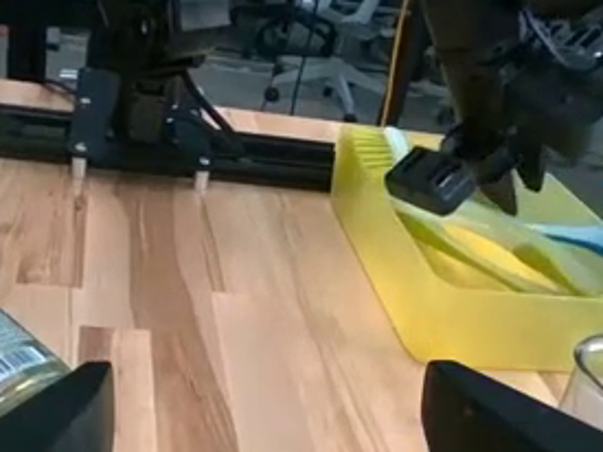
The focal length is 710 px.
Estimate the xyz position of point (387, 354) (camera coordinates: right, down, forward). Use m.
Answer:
(0.056, 0.087, 0.484)

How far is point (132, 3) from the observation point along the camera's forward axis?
56.1cm

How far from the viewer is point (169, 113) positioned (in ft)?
2.050

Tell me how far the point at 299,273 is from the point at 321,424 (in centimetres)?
15.8

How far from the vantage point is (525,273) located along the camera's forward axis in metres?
0.557

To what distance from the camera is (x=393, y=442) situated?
0.412 m

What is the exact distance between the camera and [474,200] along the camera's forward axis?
587 mm

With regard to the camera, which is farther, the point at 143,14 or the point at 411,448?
the point at 143,14

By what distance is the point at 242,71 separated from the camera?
3.599 m

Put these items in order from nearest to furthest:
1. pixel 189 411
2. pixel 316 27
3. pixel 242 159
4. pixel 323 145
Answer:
pixel 189 411, pixel 242 159, pixel 323 145, pixel 316 27

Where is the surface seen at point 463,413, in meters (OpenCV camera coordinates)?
(0.021, 0.024, 0.093)

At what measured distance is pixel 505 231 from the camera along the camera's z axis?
0.567 meters

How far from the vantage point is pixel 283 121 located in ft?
2.653

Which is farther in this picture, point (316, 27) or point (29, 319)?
point (316, 27)

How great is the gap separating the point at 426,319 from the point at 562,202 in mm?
226

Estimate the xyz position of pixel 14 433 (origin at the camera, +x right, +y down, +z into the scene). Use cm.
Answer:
(-3.2, 2.3, 7.4)

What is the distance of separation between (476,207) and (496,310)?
14.0 cm

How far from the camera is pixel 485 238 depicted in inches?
22.67

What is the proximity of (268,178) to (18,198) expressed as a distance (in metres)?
0.230

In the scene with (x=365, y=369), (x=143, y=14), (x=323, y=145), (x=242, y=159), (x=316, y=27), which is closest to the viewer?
(x=365, y=369)

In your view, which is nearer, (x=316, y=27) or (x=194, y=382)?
(x=194, y=382)

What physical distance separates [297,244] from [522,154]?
18.5 cm

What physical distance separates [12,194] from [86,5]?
453mm
